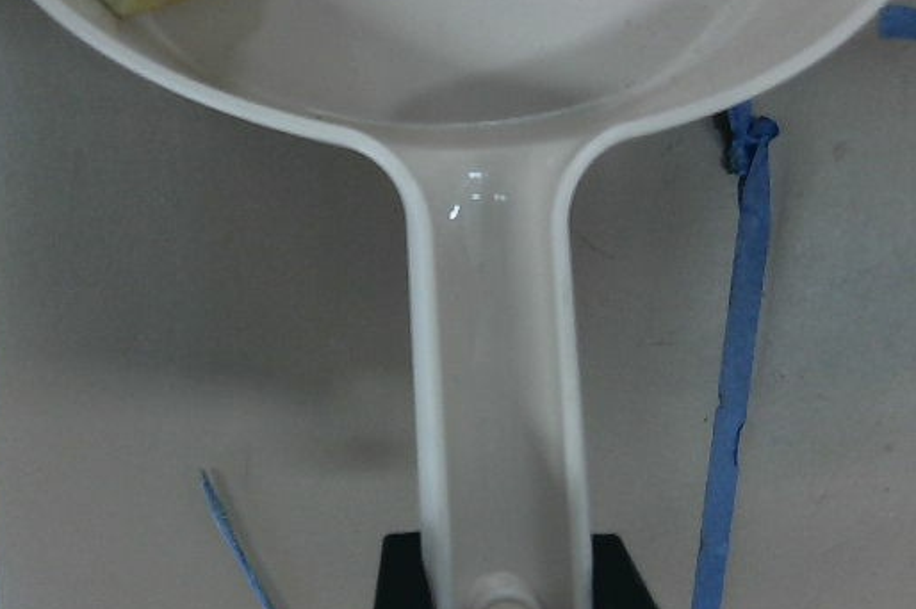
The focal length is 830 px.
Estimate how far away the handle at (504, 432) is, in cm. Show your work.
True size ≈ 3.0 cm
Edge pixels: (420, 436), (580, 430)
Size in the image = sqrt((580 - 420)^2 + (436 - 430)^2) = 160 px
Distance from the camera = focal length * true size / size in the image = 830 * 3.0 / 160 = 15.6 cm
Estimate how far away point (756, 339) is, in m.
0.259
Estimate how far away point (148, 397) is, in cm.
25.4
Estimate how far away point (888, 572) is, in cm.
27.7
